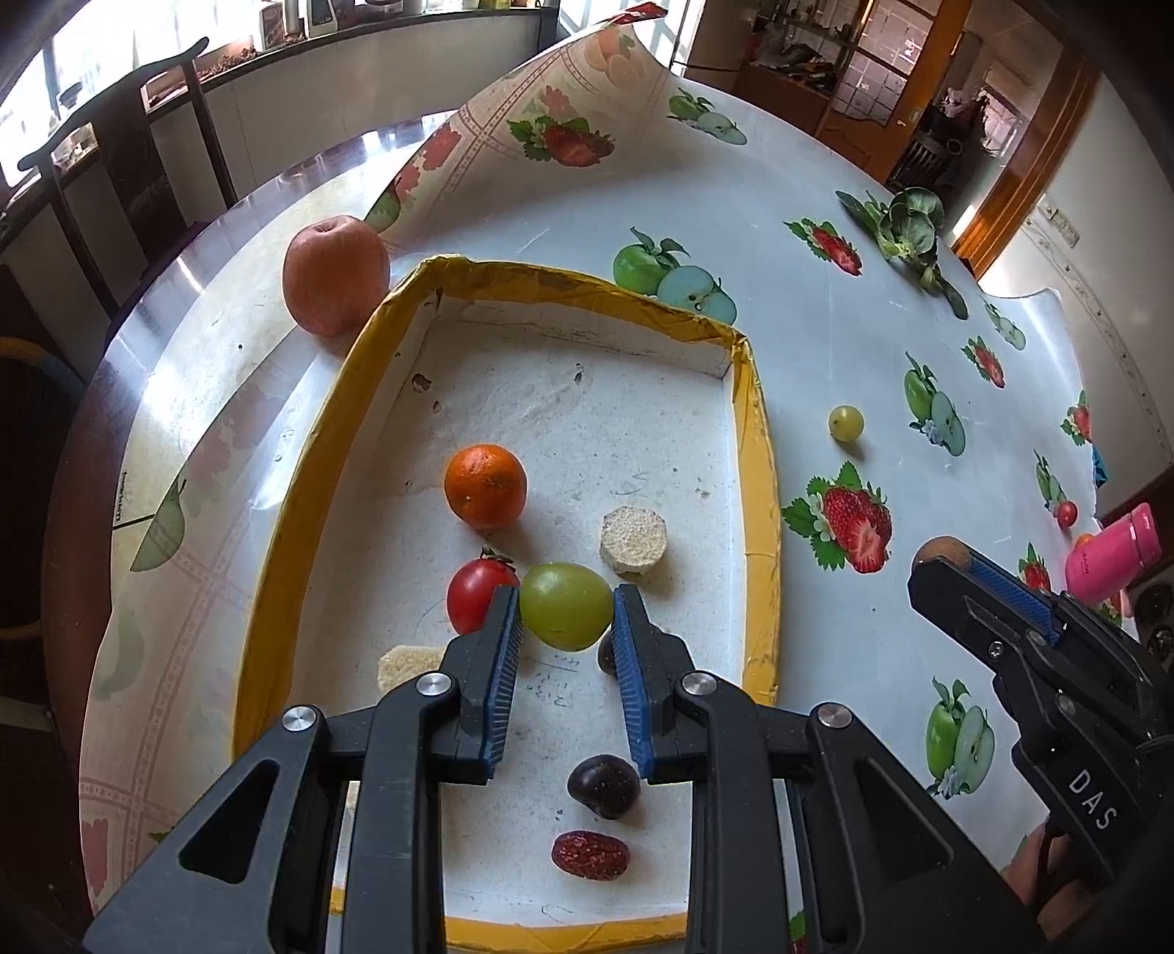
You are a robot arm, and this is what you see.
> The tray at (x=617, y=395) stays put; to reach it, must the red cherry tomato at (x=470, y=591) move farther from the camera or closer to it?
farther
> is the small orange fruit at (x=483, y=475) less than 2 centimetres across
True or false?
false
> the spot where the tray at (x=617, y=395) is: what camera-relative move (left/right, up/down, forward/back) gets the small orange fruit at (x=483, y=475) there? Report lengths in centimetres.
6.1 centimetres right, 4.4 centimetres up and 6.7 centimetres forward
> Relative to the photo, should the tray at (x=617, y=395) be pushed down or up so it arrives at the red cherry tomato at (x=470, y=591)?
down
